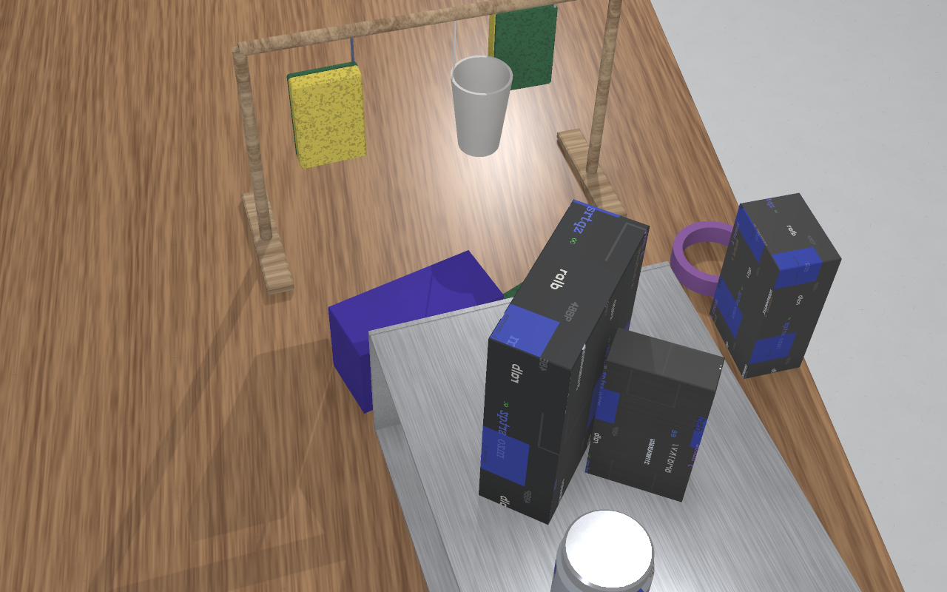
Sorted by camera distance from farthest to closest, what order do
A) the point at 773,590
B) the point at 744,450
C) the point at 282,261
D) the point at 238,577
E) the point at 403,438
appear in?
the point at 282,261 → the point at 403,438 → the point at 238,577 → the point at 744,450 → the point at 773,590

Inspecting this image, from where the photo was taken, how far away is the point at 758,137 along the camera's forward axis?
277.3 cm

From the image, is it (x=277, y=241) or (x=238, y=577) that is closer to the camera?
(x=238, y=577)

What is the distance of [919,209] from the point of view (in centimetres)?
263.0

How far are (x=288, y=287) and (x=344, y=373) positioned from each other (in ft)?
0.481

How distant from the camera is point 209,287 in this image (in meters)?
1.336

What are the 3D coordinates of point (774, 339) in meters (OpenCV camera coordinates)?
(0.312, 0.045, 1.230)

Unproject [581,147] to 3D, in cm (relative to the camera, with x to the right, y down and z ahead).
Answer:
(13.6, -18.6, 149.0)

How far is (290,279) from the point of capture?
133.2 cm

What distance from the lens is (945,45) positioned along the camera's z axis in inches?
119.10

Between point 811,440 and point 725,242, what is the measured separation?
11.02 inches

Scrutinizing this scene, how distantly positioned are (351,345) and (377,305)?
0.053 meters

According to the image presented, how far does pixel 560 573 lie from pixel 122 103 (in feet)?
3.281

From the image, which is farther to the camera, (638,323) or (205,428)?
(205,428)

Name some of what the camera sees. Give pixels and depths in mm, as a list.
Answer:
- box (652, 413): 914 mm
- cup (480, 108): 1256 mm

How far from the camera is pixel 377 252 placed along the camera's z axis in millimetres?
1379

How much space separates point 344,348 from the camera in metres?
1.199

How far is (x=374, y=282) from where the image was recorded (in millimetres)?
1349
